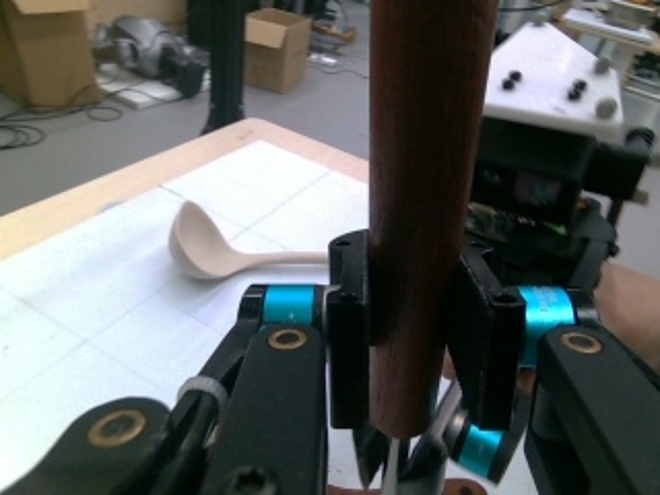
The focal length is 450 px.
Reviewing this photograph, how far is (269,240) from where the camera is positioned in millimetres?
504

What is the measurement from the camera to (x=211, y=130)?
1509 millimetres

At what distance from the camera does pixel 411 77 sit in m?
0.069

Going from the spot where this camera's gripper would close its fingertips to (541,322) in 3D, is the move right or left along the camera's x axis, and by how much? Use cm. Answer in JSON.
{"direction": "right", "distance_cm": 1.8}

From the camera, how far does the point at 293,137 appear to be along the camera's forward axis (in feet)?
2.477

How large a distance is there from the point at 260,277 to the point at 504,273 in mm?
312

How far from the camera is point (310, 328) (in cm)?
7.2

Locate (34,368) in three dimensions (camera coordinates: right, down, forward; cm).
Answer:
(-21.6, 8.8, 34.2)

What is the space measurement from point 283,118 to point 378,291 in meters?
2.392

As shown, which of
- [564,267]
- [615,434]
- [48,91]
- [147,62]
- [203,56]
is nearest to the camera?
[615,434]

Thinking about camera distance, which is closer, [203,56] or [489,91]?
[489,91]

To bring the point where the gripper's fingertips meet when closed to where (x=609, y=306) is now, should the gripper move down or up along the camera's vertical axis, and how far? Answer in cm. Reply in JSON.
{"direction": "down", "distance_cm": 2.0}

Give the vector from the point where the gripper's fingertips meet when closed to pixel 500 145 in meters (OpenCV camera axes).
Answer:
(0.039, -0.042, 0.035)

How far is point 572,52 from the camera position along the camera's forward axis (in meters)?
0.153

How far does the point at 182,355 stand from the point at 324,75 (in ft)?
9.623

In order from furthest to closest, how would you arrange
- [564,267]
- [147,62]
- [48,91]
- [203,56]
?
[203,56] → [147,62] → [48,91] → [564,267]

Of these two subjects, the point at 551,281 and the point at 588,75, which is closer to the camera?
the point at 588,75

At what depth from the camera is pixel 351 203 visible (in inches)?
23.26

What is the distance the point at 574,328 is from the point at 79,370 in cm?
36.4

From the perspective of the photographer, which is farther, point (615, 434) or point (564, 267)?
point (564, 267)

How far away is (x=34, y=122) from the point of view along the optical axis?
191.9 cm

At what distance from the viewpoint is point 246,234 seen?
506mm

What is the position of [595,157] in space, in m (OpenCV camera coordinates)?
(0.092, -0.031, 0.148)

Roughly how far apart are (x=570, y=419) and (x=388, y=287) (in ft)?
0.131

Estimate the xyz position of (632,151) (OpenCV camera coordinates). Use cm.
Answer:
(10.2, -3.3, 14.4)

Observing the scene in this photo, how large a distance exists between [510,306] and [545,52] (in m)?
0.125

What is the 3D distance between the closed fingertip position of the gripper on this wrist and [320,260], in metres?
0.355
